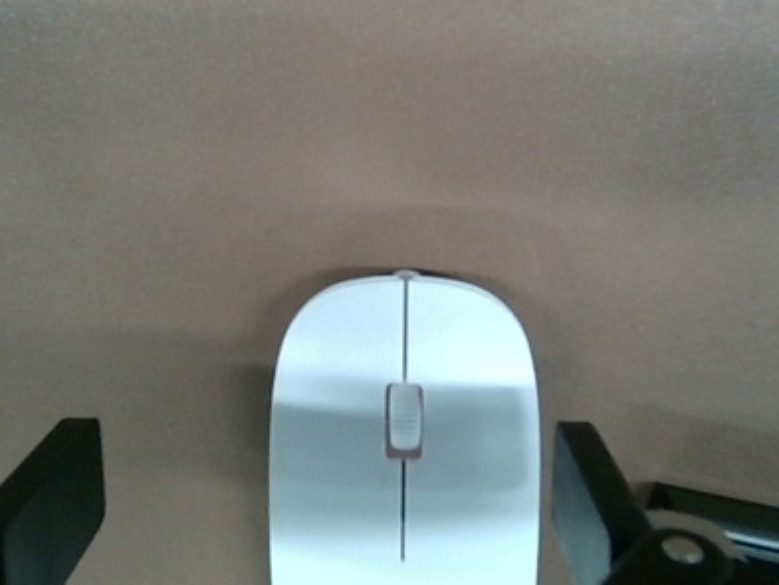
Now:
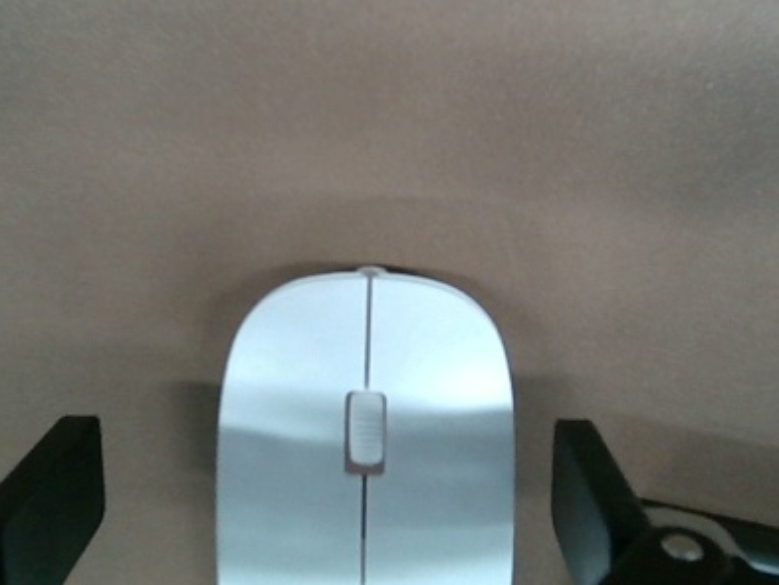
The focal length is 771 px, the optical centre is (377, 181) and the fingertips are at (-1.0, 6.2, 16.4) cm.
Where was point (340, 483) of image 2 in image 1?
[382, 466]
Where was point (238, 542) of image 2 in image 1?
[289, 519]
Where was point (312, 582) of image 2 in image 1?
[357, 556]
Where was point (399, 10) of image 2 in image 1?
[429, 39]
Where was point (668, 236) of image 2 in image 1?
[677, 240]
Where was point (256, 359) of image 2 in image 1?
[304, 356]
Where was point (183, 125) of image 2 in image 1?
[233, 144]
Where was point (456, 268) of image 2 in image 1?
[484, 271]
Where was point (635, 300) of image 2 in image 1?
[647, 298]
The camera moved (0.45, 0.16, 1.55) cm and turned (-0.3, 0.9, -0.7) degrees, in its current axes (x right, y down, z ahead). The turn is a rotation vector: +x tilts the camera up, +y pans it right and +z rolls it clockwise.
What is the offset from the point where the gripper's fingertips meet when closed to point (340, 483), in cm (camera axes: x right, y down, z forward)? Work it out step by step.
In image 1: (382, 466)
Lens distortion: small
With the camera's turn undone = (382, 466) rotated by (0.3, -0.9, 0.7) degrees = (366, 461)
Parallax in x = 366 - 340 = 26 px
Pixels from centre = 366 - 377 = -11 px
Depth = (focal length × move right - pixels from centre × move ahead) / parallax = (771 × 0.45 - (-11) × 1.55) / 26 = (346.95 - (-17.05)) / 26 = 364 / 26 = 14.0 cm
Right of the camera = (x - centre x) × depth / focal length = (340 - 377) × 14.0 / 771 = -0.7 cm
Down from the camera = (y - centre y) × depth / focal length = (483 - 181) × 14.0 / 771 = 5.5 cm
Offset = (right, down, depth) - fingertips = (-0.7, 5.5, 14.0) - (-1.0, 6.2, 16.4) = (0.3, -0.7, -2.4) cm
Between the fingers? yes
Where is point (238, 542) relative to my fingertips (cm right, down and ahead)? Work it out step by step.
In image 1: (289, 519)
Lens distortion: small
With the camera's turn undone = (289, 519) rotated by (0.3, -0.9, 0.7) degrees = (273, 514)
Parallax in x = 273 - 238 = 35 px
Pixels from centre = 273 - 377 = -104 px
Depth = (focal length × move right - pixels from centre × move ahead) / parallax = (771 × 0.45 - (-104) × 1.55) / 35 = (346.95 - (-161.2)) / 35 = 508.15 / 35 = 14.5 cm
Right of the camera = (x - centre x) × depth / focal length = (238 - 377) × 14.5 / 771 = -2.6 cm
Down from the camera = (y - centre y) × depth / focal length = (542 - 181) × 14.5 / 771 = 6.8 cm
Offset = (right, down, depth) - fingertips = (-2.6, 6.8, 14.5) - (-1.0, 6.2, 16.4) = (-1.6, 0.6, -1.9) cm
Between the fingers? yes
